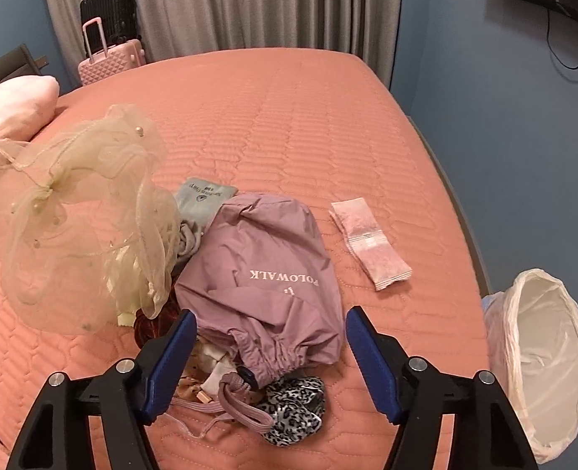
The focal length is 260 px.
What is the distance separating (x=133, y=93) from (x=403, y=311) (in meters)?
0.853

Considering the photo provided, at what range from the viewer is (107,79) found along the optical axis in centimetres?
90.4

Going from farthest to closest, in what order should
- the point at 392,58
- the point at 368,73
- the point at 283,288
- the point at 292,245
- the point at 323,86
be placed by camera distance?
the point at 392,58
the point at 368,73
the point at 323,86
the point at 292,245
the point at 283,288

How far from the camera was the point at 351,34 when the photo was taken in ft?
3.704

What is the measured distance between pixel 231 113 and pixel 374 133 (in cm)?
24.8

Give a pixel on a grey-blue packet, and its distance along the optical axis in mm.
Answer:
[204,196], 271 mm

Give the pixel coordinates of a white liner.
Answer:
[543,345]

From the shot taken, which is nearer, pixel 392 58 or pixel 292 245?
pixel 292 245

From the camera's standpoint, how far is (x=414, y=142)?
0.379m

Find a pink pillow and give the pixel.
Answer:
[19,106]

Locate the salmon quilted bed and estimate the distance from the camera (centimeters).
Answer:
(292, 114), 41.2 centimeters

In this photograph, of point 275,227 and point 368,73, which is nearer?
point 275,227

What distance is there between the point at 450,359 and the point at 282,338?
147 millimetres

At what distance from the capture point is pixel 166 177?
0.993ft

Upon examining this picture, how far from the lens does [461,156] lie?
0.914 metres

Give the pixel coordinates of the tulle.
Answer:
(82,219)

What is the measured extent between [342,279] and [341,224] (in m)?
0.058

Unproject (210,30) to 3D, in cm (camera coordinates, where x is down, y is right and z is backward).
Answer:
(-121.7, -43.3, -112.6)

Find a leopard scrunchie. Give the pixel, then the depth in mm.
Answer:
[296, 408], 136 mm

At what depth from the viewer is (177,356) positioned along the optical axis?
0.081 metres

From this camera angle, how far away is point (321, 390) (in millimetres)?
148

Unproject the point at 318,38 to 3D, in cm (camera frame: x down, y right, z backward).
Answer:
(-111.6, 18.9, -115.5)

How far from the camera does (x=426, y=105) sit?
3.954ft
